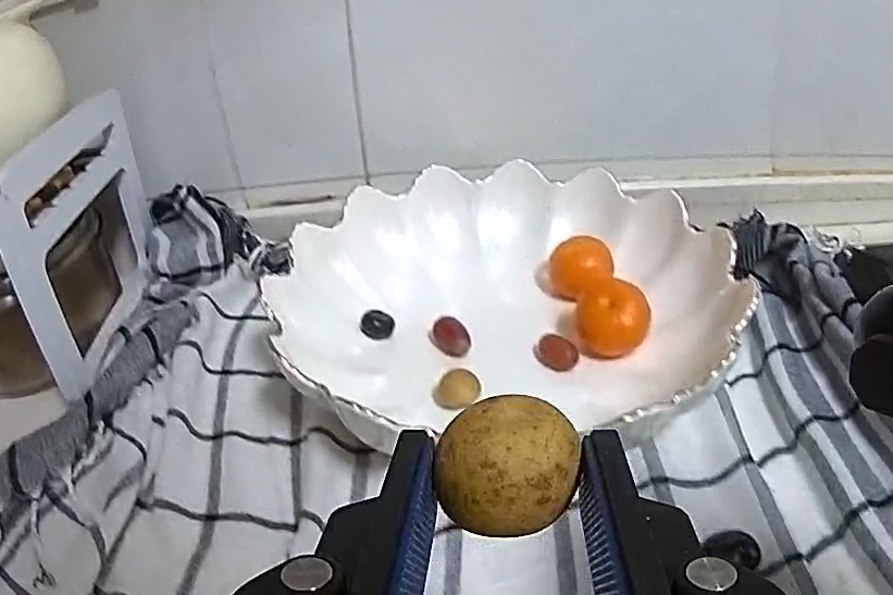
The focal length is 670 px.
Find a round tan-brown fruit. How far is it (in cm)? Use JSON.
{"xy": [511, 454], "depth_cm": 10.8}
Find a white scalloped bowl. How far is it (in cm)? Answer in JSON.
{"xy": [457, 248], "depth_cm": 48.1}
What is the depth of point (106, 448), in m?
0.332
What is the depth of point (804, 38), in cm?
47.9
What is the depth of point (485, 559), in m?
0.288
